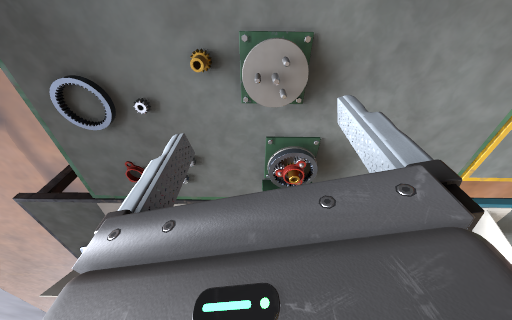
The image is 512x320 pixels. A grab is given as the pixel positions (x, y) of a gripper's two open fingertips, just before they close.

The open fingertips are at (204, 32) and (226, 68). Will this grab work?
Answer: No

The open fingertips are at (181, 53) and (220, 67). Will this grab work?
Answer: Yes

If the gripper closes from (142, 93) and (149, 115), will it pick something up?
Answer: Yes

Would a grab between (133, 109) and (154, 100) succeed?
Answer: Yes

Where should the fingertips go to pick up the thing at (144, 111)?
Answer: [[133, 95], [153, 113]]

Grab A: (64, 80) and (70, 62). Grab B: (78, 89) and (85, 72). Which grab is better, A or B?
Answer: B

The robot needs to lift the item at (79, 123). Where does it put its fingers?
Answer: [[55, 73], [72, 90]]

